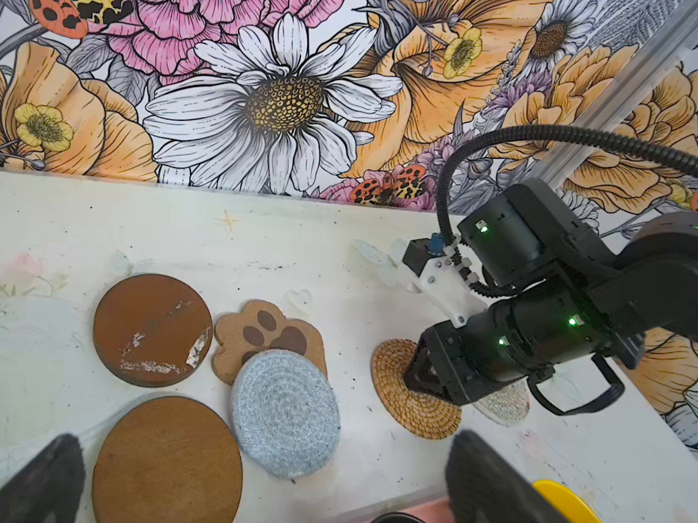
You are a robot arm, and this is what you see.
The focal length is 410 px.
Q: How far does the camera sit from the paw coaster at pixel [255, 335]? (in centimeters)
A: about 42.1 cm
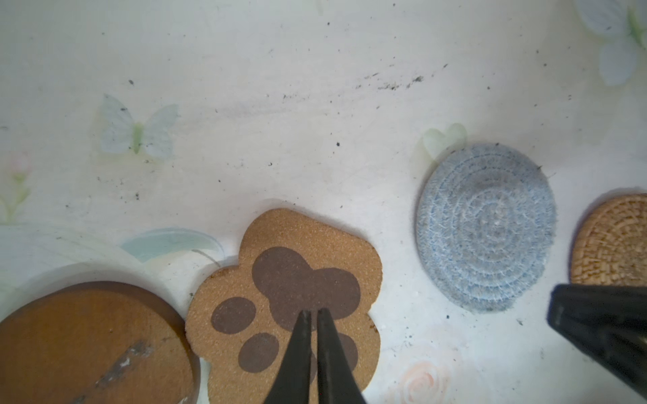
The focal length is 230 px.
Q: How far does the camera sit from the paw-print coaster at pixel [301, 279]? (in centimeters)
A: about 13.8 cm
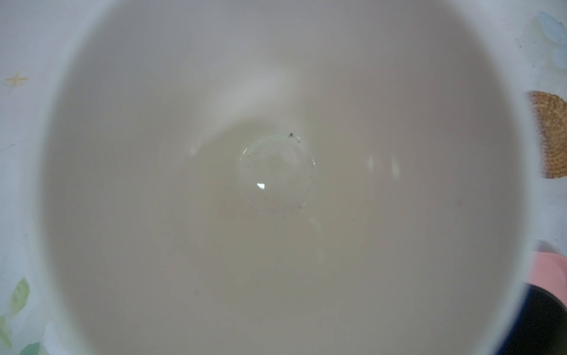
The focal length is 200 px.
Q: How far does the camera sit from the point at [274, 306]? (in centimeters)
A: about 7.2 cm
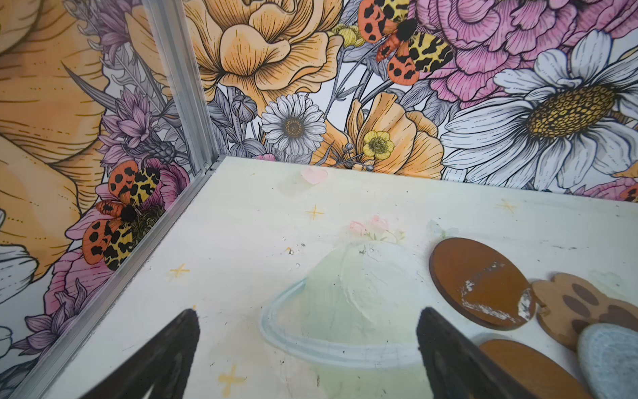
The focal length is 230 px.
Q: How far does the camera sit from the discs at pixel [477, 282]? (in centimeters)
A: about 28.1 cm
